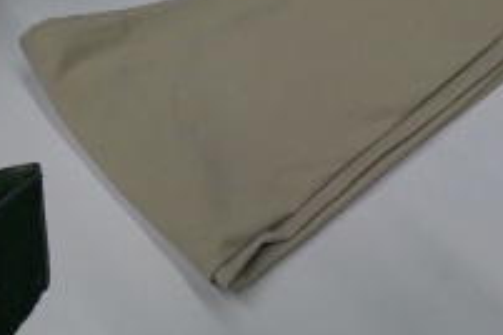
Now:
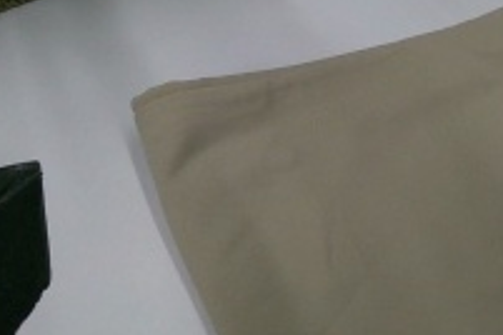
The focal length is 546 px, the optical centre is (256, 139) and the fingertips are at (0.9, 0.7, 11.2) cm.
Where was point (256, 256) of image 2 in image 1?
[125, 120]
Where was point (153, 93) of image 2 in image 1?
[36, 28]
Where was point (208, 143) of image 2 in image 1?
[83, 57]
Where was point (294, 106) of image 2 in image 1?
[144, 30]
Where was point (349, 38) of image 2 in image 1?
out of view
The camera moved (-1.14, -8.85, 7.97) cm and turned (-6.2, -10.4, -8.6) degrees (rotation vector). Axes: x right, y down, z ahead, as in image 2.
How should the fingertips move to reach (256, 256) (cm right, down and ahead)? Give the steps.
Same point in image 1: (125, 120)
Lens distortion: small
Corrected for the turn = (125, 120) rotated by (6.2, 10.4, 8.6) degrees = (234, 50)
Disparity in y = 50 - 256 = -206 px
Pixels from centre = 50 - 139 = -89 px
Depth = (focal length * move down - pixels from centre * move ahead) / disparity = (546 * (-8.85) - (-89) * 7.97) / (-206) = (-4832.1 - (-709.33)) / (-206) = -4122.77 / (-206) = 20.0 cm
Right of the camera = (x - centre x) * depth / focal length = (256 - 256) * 20.0 / 546 = 0.0 cm
Down from the camera = (y - centre y) * depth / focal length = (256 - 139) * 20.0 / 546 = 4.3 cm
Offset = (right, down, depth) - fingertips = (0.0, 4.3, 20.0) - (0.9, 0.7, 11.2) = (-0.9, 3.6, 8.8) cm
Between the fingers? no
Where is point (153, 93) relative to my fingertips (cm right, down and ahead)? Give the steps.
Same point in image 1: (36, 28)
Lens distortion: small
Corrected for the turn = (36, 28) rotated by (6.2, 10.4, 8.6) degrees = (162, -52)
Disparity in y = -52 - 93 = -145 px
Pixels from centre = -52 - 139 = -191 px
Depth = (focal length * move down - pixels from centre * move ahead) / disparity = (546 * (-8.85) - (-191) * 7.97) / (-145) = (-4832.1 - (-1522.27)) / (-145) = -3309.83 / (-145) = 22.8 cm
Right of the camera = (x - centre x) * depth / focal length = (153 - 256) * 22.8 / 546 = -4.3 cm
Down from the camera = (y - centre y) * depth / focal length = (93 - 139) * 22.8 / 546 = -1.9 cm
Offset = (right, down, depth) - fingertips = (-4.3, -1.9, 22.8) - (0.9, 0.7, 11.2) = (-5.2, -2.6, 11.6) cm
Between the fingers? no
